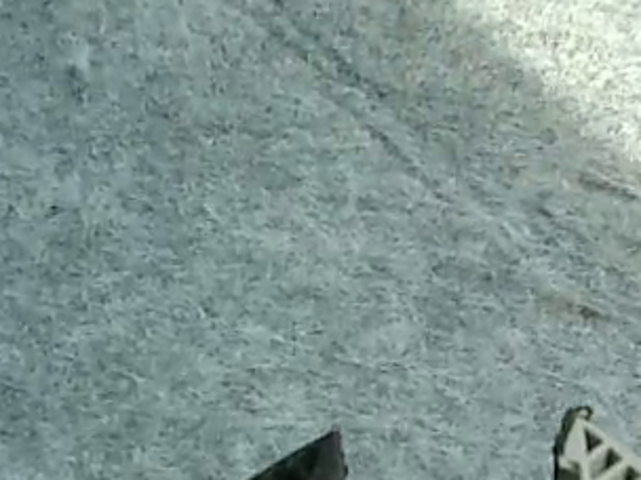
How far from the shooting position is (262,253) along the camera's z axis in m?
0.188

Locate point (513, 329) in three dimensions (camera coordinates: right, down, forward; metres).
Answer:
(0.039, 0.018, 0.187)

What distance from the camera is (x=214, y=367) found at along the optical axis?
0.603 ft

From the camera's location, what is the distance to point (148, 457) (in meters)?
0.181

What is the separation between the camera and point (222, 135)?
0.191 m

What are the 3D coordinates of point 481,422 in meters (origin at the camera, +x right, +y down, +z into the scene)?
(0.032, 0.036, 0.184)

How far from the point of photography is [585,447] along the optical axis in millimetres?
120

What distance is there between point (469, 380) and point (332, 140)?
55mm

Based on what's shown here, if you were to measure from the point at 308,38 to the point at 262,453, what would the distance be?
82 mm

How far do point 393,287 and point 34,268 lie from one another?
6.8 centimetres

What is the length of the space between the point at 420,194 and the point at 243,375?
5.0 cm

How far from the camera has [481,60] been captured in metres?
0.196

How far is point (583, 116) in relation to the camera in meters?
0.195

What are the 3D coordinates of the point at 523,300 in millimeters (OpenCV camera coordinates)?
(41, 12, 189)

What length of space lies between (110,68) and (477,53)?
7.2cm

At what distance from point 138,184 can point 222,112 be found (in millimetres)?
22

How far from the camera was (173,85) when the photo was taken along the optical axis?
7.55 inches

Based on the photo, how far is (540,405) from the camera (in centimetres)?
18.5
